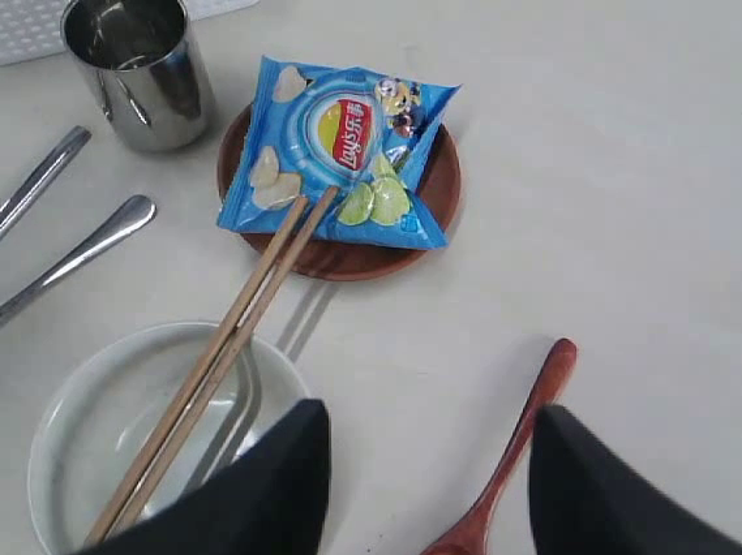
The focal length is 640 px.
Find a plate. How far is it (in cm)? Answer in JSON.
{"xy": [326, 259], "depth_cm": 38.3}
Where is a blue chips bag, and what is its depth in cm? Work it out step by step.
Position in the image: (355, 129)
Edges: (245, 144), (426, 162)
Size in pixels = √((426 − 245)² + (162 − 144)²) = 182 px
Real size ≈ 10.7 cm
Distance = focal length × real size / size in pixels = 640 × 10.7 / 182 = 37.6 cm
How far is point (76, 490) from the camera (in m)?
0.306
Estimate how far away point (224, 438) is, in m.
0.344
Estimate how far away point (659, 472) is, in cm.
36.1
